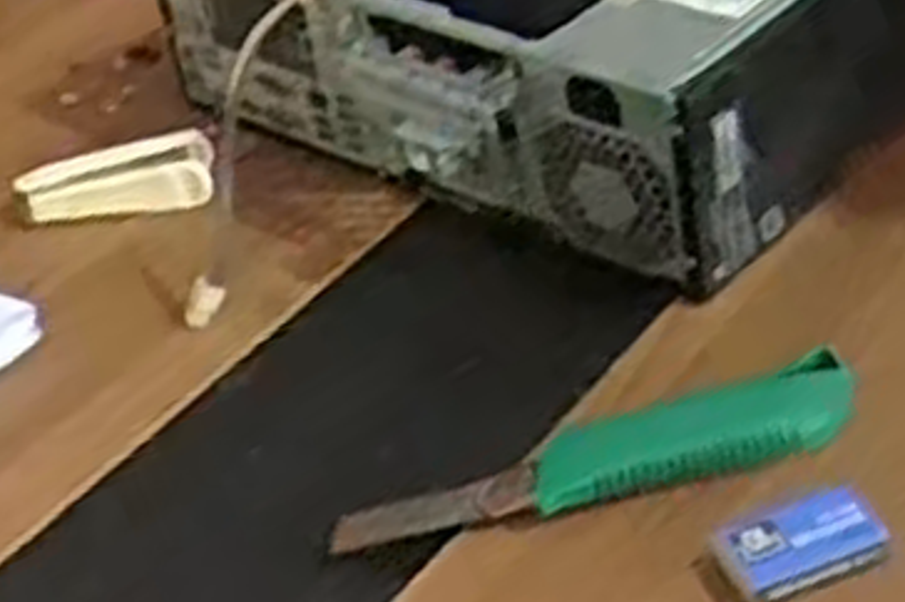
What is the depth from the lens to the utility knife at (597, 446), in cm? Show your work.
Opposite edges: (328, 552), (856, 382)
True size across the line of sight ≈ 20.9 cm
Apparent size = √((856 - 328)² + (552 - 382)²) = 555 px
Focal length ≈ 1820 px
Distance = focal length · true size / apparent size = 1820 · 20.9 / 555 = 68.5 cm
